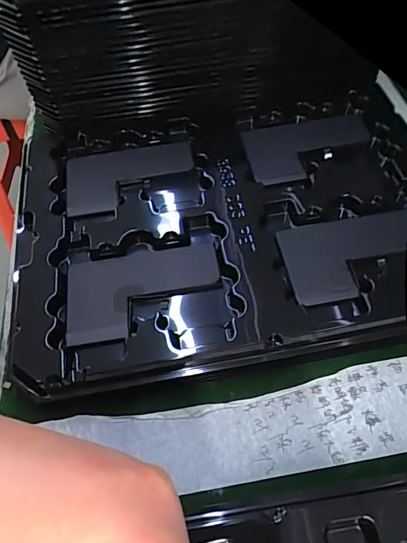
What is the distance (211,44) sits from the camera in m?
0.342

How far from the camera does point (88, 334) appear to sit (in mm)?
251

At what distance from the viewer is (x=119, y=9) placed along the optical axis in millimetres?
299

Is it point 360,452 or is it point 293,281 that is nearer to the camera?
point 360,452

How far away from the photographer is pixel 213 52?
1.145 ft

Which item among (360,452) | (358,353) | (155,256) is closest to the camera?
(360,452)

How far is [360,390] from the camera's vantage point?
24.8 centimetres

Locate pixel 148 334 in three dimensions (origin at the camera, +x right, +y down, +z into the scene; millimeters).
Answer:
(-31, 36, 244)

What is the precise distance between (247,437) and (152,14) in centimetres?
29.1

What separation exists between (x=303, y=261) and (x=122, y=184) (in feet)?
0.475

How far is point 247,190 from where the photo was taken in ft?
0.988

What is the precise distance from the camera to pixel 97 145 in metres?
0.337

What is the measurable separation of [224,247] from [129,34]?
17.7cm

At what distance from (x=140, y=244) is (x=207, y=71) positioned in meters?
0.170

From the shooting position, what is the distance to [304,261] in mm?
270

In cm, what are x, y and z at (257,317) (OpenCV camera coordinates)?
(3.0, 2.6, 24.5)

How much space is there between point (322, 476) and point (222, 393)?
67 mm

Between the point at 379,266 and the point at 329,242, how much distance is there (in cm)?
3.4

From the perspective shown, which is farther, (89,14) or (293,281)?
(89,14)

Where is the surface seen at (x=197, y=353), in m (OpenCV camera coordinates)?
(-0.003, 0.045, 0.237)

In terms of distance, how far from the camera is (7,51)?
2.272ft

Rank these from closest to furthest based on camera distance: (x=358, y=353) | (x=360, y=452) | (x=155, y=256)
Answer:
(x=360, y=452) < (x=358, y=353) < (x=155, y=256)

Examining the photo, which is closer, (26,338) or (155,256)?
(26,338)
